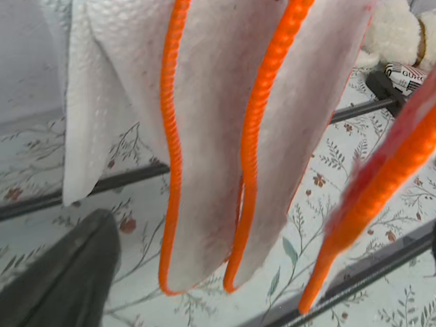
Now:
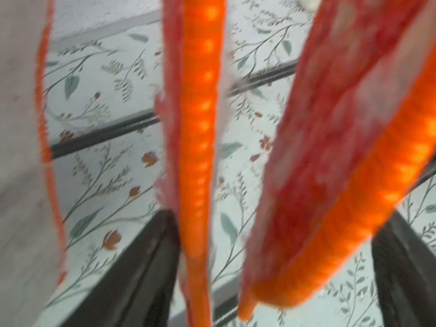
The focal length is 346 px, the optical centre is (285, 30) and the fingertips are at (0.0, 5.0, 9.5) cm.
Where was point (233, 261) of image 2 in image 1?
[295, 280]
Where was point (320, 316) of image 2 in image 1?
out of view
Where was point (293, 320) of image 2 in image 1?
out of view
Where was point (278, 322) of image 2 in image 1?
out of view
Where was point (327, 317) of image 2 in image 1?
out of view
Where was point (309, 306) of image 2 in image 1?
out of view
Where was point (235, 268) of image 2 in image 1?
[296, 285]
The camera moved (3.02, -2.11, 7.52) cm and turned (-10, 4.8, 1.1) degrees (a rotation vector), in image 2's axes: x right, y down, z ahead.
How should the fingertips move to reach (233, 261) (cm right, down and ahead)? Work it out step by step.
In image 1: (295, 280)
Lens distortion: small
With the camera's turn undone = (295, 280) rotated by (10, -4.8, -1.1) degrees = (270, 198)
Parallax in y = 198 - 261 = -63 px
Pixels from centre = 198 - 30 = 168 px
Depth = (focal length * move down - pixels from centre * move ahead) / parallax = (346 * (-2.11) - 168 * 7.52) / (-63) = (-730.06 - 1263.36) / (-63) = -1993.42 / (-63) = 31.6 cm
Right of the camera ≈ -4.7 cm
Down from the camera ≈ 19.9 cm
Offset = (right, down, depth) - fingertips = (-4.7, 19.9, 31.6) - (0.0, 5.0, 9.5) = (-4.7, 14.9, 22.1) cm
If I closed now, would that point be between the fingertips? no
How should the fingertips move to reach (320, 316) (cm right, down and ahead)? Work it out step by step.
In image 1: out of view, so can't triangulate
Estimated depth ≈ 29.4 cm
Right of the camera ≈ 3.0 cm
Down from the camera ≈ 22.9 cm
Offset = (right, down, depth) - fingertips = (3.0, 22.9, 29.4) - (0.0, 5.0, 9.5) = (3.0, 17.9, 19.9) cm
If I closed now, would that point be between the fingertips? no
